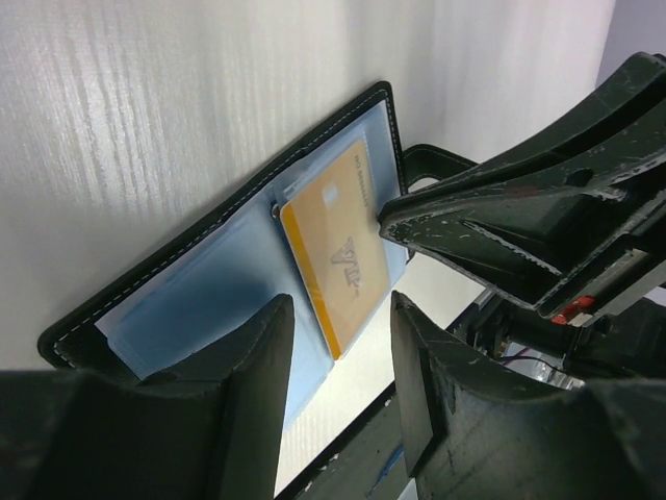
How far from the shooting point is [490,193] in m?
0.164

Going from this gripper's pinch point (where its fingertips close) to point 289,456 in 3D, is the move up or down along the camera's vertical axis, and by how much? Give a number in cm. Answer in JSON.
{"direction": "down", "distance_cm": 8.4}

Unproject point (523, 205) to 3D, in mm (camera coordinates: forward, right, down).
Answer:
(165, 76, -18)

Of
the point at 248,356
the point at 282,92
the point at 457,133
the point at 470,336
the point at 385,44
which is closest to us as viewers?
the point at 248,356

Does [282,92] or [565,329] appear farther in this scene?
[565,329]

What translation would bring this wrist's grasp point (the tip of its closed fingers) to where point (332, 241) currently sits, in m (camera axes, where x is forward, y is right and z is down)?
(0.017, -0.003, -0.023)

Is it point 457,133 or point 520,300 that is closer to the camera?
point 520,300

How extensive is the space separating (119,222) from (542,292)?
0.557ft

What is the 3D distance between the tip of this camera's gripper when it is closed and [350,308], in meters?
0.040

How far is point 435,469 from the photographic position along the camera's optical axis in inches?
2.99

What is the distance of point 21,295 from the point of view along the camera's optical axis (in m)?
0.095

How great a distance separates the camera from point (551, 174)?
0.155m

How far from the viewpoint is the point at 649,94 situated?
5.88 inches

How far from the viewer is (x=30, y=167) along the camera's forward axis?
0.089 m

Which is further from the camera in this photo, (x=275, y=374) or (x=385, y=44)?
(x=385, y=44)

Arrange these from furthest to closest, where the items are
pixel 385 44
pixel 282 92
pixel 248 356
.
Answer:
pixel 385 44, pixel 282 92, pixel 248 356

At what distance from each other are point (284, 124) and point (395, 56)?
0.239ft

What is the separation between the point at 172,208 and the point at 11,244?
0.039m

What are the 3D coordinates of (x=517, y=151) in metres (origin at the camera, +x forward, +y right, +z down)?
(0.173, 0.077, -0.042)

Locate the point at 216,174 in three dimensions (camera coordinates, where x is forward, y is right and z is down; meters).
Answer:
(0.127, -0.038, -0.024)

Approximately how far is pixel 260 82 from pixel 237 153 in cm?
2.4

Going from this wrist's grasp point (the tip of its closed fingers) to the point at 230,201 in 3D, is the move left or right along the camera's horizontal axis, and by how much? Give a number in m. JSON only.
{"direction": "left", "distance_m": 0.036}

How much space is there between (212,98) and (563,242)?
0.152 meters

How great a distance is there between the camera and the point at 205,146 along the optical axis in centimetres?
12.1

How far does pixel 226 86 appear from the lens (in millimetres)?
121

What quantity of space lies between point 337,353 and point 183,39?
139 mm

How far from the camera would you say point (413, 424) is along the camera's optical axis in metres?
0.099
